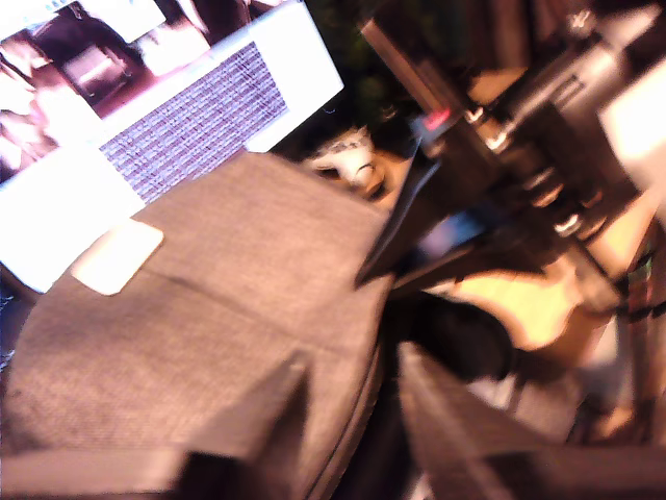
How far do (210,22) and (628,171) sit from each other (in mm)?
583

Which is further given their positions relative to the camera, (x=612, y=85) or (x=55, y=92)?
(x=55, y=92)

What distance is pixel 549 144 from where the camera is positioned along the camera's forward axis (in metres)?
0.168

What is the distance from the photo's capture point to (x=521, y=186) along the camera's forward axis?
17.9 centimetres

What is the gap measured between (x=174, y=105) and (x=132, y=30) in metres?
0.093

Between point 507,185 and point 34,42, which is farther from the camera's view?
point 34,42

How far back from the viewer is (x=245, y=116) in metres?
0.664

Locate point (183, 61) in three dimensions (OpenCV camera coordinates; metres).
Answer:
(-0.198, -0.245, 0.599)

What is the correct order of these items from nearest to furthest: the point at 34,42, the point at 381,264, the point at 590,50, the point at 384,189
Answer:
the point at 590,50, the point at 381,264, the point at 34,42, the point at 384,189

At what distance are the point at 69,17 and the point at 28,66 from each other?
0.232ft

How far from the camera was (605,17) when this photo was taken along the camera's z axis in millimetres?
155

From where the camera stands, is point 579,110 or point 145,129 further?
point 145,129

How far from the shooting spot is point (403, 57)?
0.592 ft

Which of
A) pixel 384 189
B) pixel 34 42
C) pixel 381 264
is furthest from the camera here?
pixel 384 189

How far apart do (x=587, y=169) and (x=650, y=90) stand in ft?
0.103

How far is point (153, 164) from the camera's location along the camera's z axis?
1.970ft

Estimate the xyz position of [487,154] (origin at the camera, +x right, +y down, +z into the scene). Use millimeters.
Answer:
(53, -36, 170)

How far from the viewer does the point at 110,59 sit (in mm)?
549

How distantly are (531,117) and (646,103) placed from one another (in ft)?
0.120

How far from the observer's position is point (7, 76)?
49.2 centimetres

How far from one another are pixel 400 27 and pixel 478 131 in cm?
5.1

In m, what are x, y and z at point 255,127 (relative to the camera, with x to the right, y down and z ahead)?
(-0.122, -0.184, 0.678)

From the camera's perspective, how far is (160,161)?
0.605 metres
